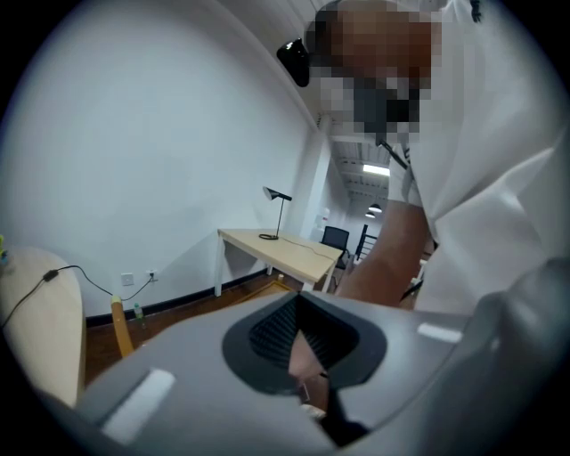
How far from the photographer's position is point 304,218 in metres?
2.10

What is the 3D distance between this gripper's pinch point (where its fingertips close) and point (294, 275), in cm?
69.9

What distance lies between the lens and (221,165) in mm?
1001

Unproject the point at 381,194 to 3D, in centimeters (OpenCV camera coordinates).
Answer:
(362.9, -126.7, 446.1)

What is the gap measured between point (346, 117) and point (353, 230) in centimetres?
441.6

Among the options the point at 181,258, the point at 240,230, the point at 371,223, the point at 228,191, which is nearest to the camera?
the point at 181,258

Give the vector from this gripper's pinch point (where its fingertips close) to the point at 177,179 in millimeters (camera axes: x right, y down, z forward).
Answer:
(-768, -389, 647)

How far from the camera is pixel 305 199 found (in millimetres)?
2080

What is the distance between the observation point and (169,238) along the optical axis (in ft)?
2.64

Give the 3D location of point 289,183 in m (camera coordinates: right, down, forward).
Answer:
(0.031, -0.643, 1.880)

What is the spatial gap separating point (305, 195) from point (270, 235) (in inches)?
41.48

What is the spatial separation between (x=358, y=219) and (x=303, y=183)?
4.21 meters

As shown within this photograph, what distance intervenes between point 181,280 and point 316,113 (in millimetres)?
2895

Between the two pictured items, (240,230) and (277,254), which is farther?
(240,230)

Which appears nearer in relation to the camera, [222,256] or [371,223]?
[222,256]

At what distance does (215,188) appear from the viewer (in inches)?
40.47

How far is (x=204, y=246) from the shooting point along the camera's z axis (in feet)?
3.52

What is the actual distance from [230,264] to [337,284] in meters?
1.79

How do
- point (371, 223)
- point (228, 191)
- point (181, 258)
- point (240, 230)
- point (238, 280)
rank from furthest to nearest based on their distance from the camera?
1. point (371, 223)
2. point (238, 280)
3. point (240, 230)
4. point (228, 191)
5. point (181, 258)

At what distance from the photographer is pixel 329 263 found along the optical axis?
96.6 centimetres

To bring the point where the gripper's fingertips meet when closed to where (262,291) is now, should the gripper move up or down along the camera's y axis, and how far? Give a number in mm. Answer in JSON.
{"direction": "down", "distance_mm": 248}

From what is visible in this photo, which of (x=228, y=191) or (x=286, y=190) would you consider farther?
(x=286, y=190)

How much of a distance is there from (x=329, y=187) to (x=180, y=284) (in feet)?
11.88

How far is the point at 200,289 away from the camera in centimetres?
111.8

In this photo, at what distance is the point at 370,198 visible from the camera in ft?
16.57

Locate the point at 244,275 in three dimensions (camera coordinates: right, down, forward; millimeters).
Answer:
(-537, 612, 1611)

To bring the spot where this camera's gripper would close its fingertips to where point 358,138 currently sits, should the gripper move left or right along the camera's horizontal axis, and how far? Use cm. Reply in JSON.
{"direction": "right", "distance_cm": 119.8}
